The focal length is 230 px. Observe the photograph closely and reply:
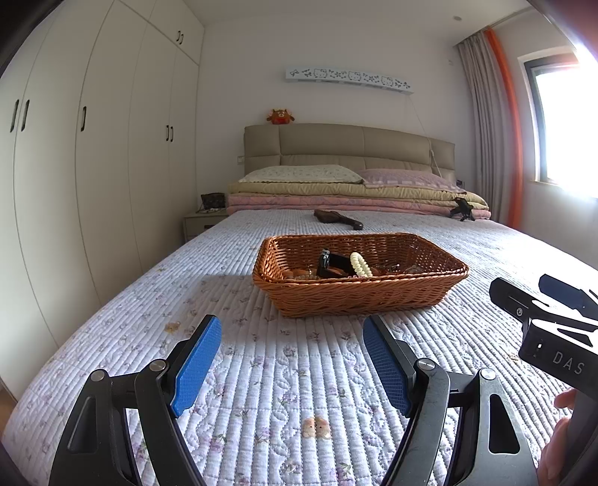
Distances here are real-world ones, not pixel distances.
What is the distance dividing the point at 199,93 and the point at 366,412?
2.385 meters

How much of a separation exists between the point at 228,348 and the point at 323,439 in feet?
0.445

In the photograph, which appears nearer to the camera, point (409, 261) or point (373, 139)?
point (409, 261)

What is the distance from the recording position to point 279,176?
4.007 feet

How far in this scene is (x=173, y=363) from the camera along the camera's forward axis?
69mm

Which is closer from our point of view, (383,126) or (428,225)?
(428,225)

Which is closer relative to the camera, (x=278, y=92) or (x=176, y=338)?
(x=176, y=338)

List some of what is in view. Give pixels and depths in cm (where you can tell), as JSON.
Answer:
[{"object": "folded blankets", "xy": [355, 196], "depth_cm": 120.5}, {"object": "brown wicker basket", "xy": [359, 299], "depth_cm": 25.9}, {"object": "cream bead bracelet", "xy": [361, 264]}, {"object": "nightstand", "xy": [204, 222], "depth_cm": 167.6}]

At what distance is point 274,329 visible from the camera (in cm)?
25.7

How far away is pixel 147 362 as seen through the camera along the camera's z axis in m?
0.185

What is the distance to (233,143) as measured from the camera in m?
1.788

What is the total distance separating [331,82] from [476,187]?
69.17 inches

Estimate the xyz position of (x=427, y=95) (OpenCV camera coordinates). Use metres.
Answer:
(1.271, -1.539, 1.538)

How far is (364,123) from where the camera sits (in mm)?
1697

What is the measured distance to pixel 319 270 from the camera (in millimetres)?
309

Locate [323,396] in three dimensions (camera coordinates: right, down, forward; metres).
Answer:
(0.024, 0.116, 0.166)

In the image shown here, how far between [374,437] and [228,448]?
105mm

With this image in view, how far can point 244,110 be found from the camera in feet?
5.536
